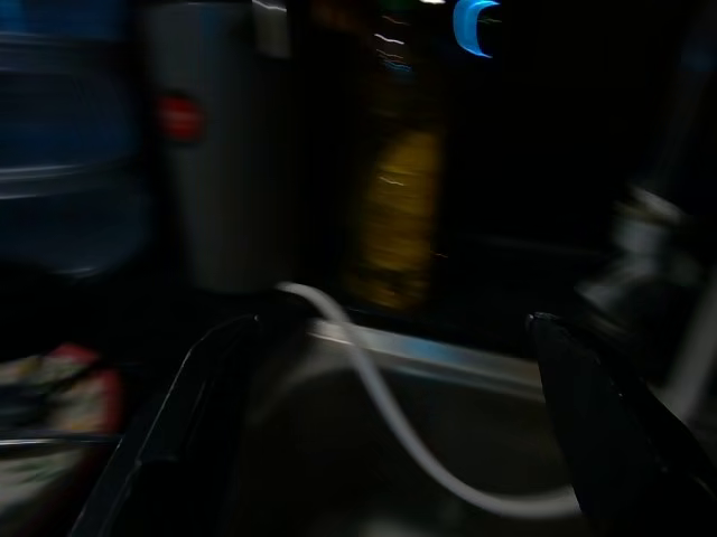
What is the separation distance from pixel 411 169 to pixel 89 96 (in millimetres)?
315

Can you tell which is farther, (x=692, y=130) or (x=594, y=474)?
(x=692, y=130)

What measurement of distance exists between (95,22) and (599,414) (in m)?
0.49

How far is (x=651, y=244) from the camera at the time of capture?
33.1cm

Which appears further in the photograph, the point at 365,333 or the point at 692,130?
the point at 365,333

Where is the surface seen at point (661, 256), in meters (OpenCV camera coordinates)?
(0.216, -0.002, 0.318)

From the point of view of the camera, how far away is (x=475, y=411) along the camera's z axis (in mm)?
382

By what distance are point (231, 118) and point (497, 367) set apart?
304 millimetres

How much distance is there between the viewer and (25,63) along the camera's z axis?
0.38 meters

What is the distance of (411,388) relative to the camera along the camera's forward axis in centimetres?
39.3

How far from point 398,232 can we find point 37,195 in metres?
0.33

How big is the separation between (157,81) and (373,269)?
9.93 inches

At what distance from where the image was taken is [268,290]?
44.4cm

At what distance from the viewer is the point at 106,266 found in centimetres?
46.5

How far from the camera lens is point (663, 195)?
34.0 cm

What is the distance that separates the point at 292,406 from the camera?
0.37m

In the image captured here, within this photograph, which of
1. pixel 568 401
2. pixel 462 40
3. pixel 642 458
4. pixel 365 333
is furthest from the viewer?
pixel 365 333

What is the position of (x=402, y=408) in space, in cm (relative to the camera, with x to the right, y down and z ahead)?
(4.1, 12.9, 39.4)

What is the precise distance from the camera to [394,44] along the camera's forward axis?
363 mm

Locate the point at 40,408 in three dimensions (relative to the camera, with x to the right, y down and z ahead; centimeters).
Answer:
(-18.2, 8.7, 26.5)

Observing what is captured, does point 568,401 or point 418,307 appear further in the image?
point 418,307

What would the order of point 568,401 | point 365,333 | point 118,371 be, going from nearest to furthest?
point 568,401 → point 118,371 → point 365,333

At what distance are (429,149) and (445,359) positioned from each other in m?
0.18
